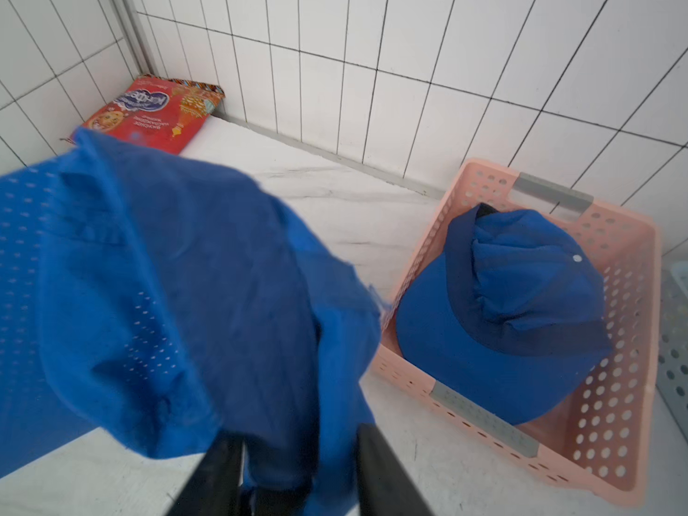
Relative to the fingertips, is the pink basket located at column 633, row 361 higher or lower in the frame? higher
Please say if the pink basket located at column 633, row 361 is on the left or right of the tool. right
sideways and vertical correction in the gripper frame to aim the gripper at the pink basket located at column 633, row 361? right: 30.4 centimetres, down: 11.4 centimetres
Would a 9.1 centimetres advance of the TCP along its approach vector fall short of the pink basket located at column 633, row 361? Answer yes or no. yes
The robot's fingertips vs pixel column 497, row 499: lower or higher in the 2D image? higher
